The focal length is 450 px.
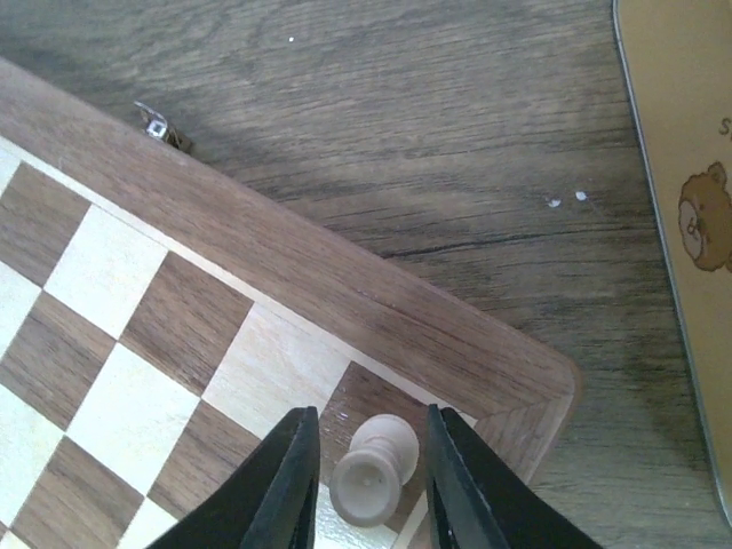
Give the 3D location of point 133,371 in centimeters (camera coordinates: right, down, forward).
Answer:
(-6.5, 2.7, 12.4)

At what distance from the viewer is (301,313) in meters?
0.118

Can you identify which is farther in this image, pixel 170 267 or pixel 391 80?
pixel 391 80

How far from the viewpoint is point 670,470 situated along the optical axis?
120 millimetres

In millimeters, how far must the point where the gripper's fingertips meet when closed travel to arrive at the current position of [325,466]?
24

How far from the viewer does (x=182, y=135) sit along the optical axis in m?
0.154

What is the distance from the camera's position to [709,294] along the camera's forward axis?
10.9cm

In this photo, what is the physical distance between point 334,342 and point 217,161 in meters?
0.082

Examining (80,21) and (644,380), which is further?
(80,21)

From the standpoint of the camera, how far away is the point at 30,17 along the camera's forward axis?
0.178m

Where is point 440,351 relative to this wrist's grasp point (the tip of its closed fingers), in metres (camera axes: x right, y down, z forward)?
(0.018, -0.015, 0.016)

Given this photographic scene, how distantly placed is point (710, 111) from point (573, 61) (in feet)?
0.167

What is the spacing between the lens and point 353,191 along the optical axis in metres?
0.146

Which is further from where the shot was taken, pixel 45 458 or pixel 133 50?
pixel 133 50

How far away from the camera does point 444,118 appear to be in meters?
0.144

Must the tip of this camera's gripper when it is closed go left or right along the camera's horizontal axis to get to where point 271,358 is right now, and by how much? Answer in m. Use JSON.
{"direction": "left", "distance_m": 0.026}

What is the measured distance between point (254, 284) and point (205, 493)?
56mm

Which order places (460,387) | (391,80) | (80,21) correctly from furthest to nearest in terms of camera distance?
(80,21) > (391,80) > (460,387)

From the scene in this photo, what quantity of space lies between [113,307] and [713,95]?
16.0 centimetres

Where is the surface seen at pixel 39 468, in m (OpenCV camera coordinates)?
(-0.092, 0.055, 0.125)

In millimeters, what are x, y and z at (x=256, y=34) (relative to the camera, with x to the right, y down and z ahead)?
(-39, -86, 159)

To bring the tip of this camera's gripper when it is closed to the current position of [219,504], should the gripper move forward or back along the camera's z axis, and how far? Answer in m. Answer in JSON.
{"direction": "back", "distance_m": 0.039}

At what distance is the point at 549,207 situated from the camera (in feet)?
0.441

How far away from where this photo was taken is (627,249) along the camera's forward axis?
0.129m

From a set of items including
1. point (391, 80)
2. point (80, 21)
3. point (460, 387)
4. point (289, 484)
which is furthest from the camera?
point (80, 21)

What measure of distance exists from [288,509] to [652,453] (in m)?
0.106

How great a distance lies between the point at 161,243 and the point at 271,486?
0.089 metres
